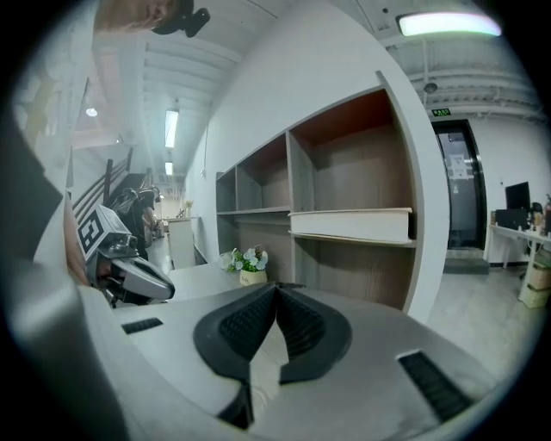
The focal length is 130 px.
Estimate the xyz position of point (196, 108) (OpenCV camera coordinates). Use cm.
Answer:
(-128.1, -178.7, 155.2)

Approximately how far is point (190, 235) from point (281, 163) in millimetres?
1594

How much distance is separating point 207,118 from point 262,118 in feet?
5.760

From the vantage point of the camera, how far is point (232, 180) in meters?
0.770

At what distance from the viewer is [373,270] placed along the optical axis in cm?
28.7

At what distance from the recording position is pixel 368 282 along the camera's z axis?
0.966 feet

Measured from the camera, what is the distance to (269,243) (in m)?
0.608

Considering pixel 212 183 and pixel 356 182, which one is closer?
pixel 356 182

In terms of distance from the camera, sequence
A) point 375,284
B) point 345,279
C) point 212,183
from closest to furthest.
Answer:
point 375,284, point 345,279, point 212,183

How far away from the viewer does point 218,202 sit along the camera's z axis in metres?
0.793

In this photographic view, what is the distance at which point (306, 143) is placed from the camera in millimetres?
363

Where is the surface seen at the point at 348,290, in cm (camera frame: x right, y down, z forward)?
(22.3, 22.4, 33.7)

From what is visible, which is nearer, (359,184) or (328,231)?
(328,231)

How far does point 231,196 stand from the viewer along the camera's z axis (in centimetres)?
85.0

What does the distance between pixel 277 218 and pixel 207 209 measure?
4.365 ft

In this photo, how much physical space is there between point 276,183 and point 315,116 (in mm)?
324

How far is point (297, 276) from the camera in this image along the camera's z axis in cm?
32.9
